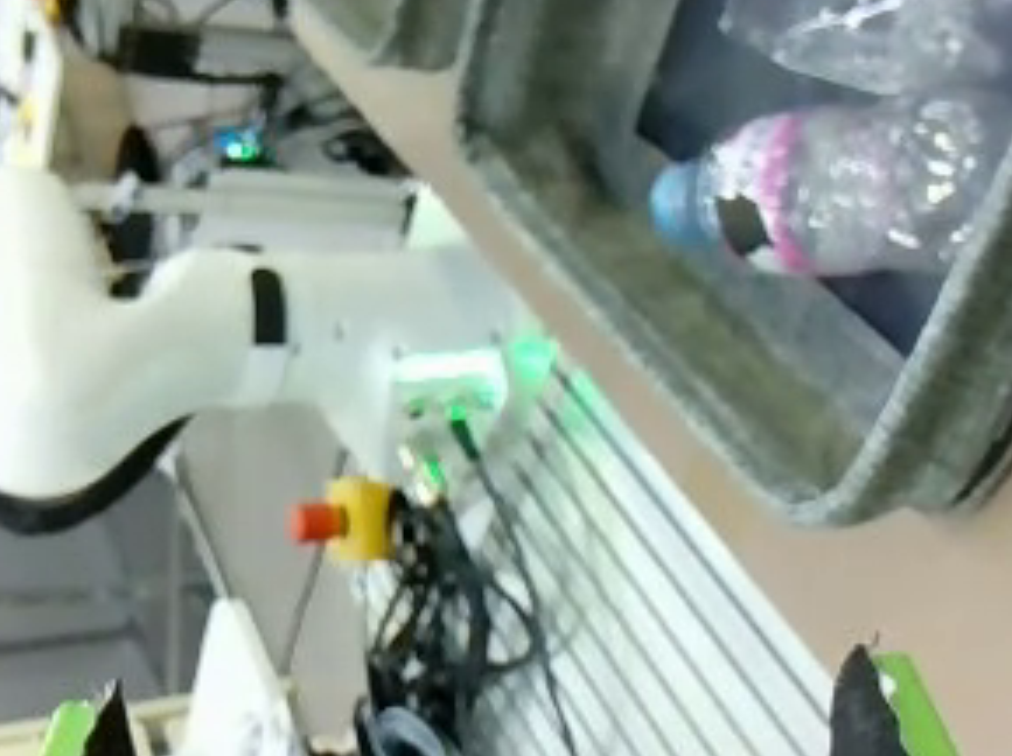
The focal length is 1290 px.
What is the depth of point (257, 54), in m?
2.368
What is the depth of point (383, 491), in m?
1.056
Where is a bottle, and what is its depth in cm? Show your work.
Location: (828, 187)
Edges: (828, 106), (838, 273)
Apparent size = sqrt((838 - 828)**2 + (273 - 106)**2) = 167 px
Actual size ~ 5.5 cm
Depth = focal length * actual size / apparent size = 1290 * 5.5 / 167 = 42.5 cm
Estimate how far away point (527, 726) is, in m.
0.927
